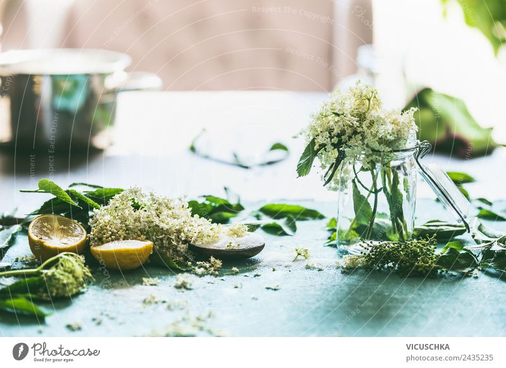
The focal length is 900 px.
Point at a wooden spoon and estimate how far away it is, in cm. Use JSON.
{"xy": [231, 247], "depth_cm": 95.8}
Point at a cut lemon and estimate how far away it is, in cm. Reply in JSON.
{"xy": [123, 253], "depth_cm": 91.9}
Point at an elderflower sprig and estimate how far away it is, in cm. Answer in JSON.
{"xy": [151, 222], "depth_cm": 96.1}
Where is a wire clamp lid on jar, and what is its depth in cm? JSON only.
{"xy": [443, 185], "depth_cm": 96.0}
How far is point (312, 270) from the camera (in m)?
0.94
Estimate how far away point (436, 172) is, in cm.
96.3
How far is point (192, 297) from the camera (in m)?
0.88
